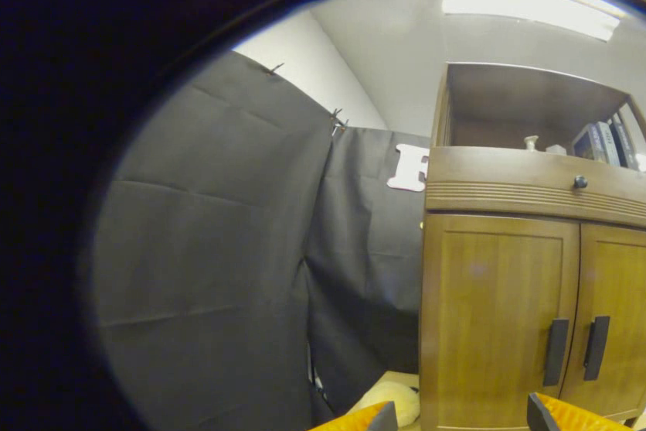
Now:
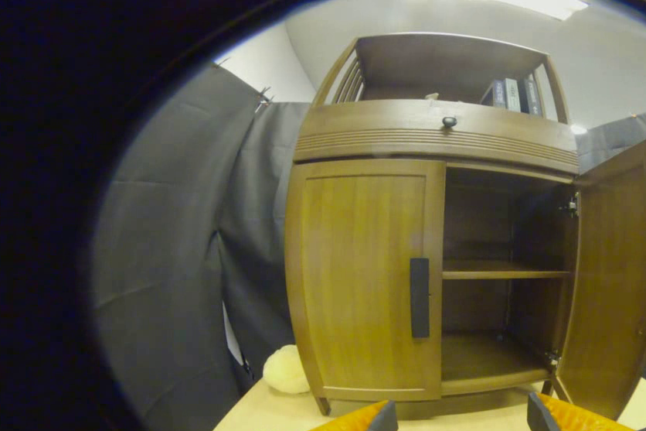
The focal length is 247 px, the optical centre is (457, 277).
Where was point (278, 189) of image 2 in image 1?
[372, 224]
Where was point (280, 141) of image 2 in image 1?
[365, 171]
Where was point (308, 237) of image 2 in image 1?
[449, 290]
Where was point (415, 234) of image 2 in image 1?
[553, 294]
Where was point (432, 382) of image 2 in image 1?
hidden
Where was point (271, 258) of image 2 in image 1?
[366, 294]
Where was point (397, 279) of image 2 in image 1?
[534, 333]
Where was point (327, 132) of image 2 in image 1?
[462, 182]
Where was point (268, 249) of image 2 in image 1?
[362, 284]
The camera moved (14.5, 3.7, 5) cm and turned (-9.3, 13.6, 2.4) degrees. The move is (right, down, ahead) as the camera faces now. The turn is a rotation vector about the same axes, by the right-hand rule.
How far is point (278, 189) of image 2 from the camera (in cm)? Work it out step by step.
Same point in image 1: (372, 224)
Lens distortion: too large to triangulate
Depth by eye ≈ 75.3 cm
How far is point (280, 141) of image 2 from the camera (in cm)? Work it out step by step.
Same point in image 1: (365, 171)
Lens distortion: too large to triangulate
Depth by eye ≈ 74.1 cm
